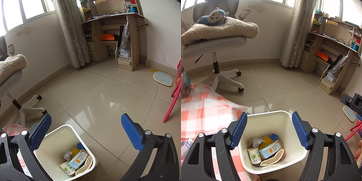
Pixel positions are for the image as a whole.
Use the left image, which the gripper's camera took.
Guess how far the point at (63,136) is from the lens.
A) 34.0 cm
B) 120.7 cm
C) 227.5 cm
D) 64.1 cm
A) 34.0 cm
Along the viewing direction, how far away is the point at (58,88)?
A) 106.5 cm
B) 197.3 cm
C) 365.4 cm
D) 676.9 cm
A) 106.5 cm
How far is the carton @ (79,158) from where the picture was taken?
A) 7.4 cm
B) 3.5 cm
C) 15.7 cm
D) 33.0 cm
D) 33.0 cm
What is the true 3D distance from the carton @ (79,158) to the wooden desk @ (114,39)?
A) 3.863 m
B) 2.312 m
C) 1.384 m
C) 1.384 m
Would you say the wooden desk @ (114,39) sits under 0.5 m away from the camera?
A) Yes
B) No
B) No
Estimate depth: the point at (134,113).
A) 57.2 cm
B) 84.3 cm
A) 57.2 cm
